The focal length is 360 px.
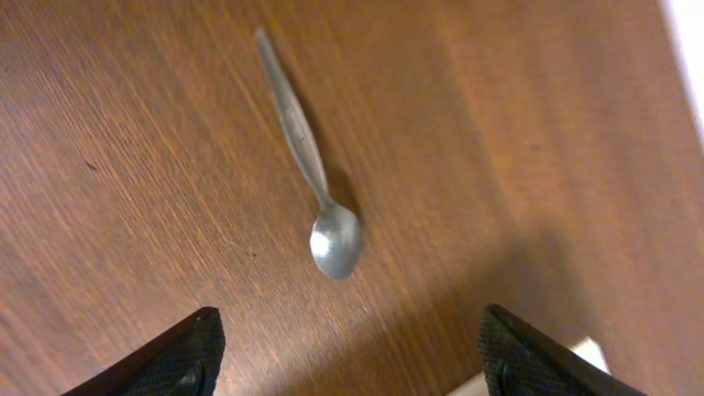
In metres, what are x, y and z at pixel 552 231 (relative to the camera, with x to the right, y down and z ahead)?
(0.125, 0.020, 0.222)

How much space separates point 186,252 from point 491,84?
0.189m

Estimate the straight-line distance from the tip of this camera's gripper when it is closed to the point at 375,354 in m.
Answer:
0.126

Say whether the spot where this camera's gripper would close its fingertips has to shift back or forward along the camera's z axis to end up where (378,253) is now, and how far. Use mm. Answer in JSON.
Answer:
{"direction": "forward", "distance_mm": 105}

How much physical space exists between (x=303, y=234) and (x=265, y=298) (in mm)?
40

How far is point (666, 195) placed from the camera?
23.8 cm

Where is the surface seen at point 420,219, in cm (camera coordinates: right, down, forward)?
(3.8, 1.2, 20.3)

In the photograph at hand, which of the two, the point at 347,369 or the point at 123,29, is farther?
the point at 347,369

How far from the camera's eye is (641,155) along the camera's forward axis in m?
0.230

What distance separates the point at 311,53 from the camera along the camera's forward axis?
0.182 meters

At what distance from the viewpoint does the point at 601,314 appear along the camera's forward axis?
0.236 m

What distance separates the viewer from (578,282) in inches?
9.04

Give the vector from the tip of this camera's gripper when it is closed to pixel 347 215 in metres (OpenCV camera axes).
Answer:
(-0.002, -0.025, 0.089)

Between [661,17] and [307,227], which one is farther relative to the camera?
[661,17]

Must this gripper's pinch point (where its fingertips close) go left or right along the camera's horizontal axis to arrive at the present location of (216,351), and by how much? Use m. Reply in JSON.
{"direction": "left", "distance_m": 0.035}

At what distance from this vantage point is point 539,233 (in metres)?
0.220

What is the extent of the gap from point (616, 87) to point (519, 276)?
13.3 centimetres

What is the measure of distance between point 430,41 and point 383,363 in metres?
0.185

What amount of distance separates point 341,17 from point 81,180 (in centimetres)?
15.0

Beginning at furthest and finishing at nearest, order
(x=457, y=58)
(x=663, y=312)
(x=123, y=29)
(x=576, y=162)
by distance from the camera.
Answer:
(x=663, y=312) > (x=576, y=162) > (x=457, y=58) > (x=123, y=29)

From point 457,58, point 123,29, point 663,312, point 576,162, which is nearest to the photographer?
point 123,29

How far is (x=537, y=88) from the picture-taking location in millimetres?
209

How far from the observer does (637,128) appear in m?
0.227

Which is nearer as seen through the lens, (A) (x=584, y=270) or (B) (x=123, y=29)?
(B) (x=123, y=29)

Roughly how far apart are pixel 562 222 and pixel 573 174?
31mm

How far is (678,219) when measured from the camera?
24.2cm

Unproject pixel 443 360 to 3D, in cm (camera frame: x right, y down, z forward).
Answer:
(5.5, 9.8, 21.6)
